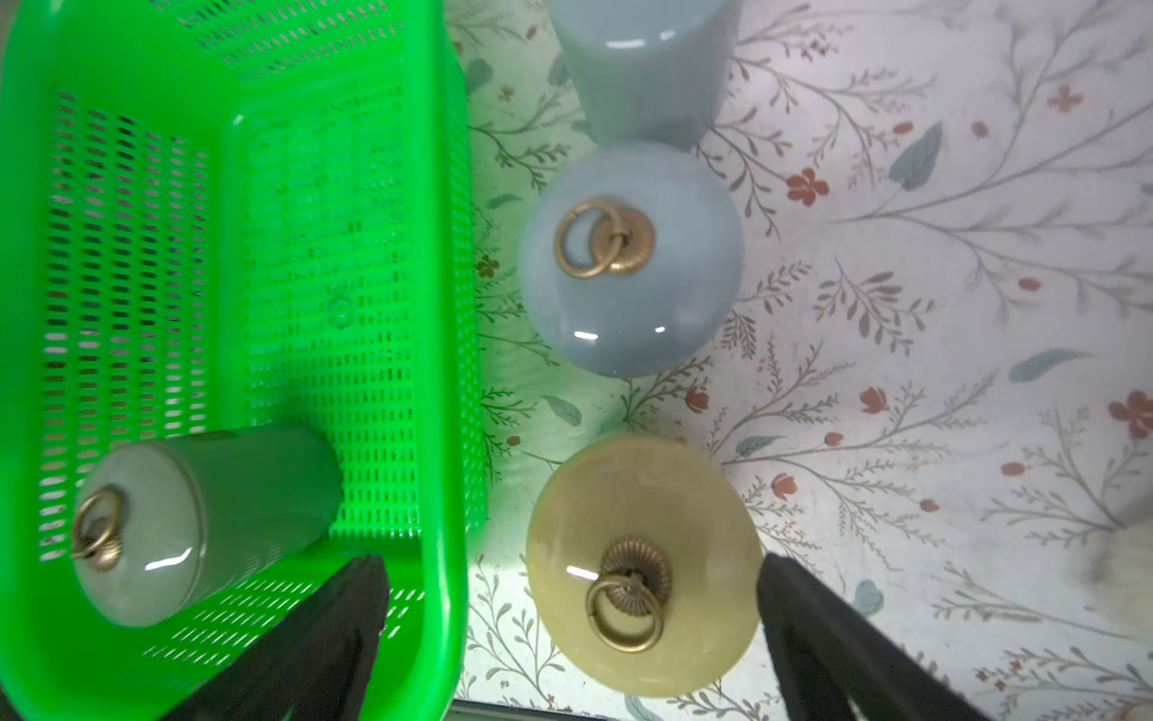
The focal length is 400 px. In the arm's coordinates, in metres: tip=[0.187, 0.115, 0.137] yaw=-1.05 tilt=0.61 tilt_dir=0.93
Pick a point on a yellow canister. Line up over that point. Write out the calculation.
Yellow canister: pixel (643, 562)
Spot straight below the gripper: (604, 532)
Error right in the image ~ 0.013 m
Error up in the image ~ -0.005 m
Image right, in the arm's axes = (cos(yaw), sin(yaw)) = (cos(-1.05), sin(-1.05)) = (0.498, -0.867)
Image up, in the arm's axes = (-sin(yaw), cos(yaw)) = (0.867, 0.498)
Move = error right * image right + error up * image up = 0.013 * (0.498, -0.867) + (-0.005) * (0.867, 0.498) = (0.002, -0.014) m
Target = tip + move = (0.187, 0.115) + (0.002, -0.014) = (0.189, 0.101) m
Length of the move = sqrt(0.002**2 + (-0.014)**2) = 0.014 m
Already lined up (within 0.02 m)? 0.014 < 0.02, so yes
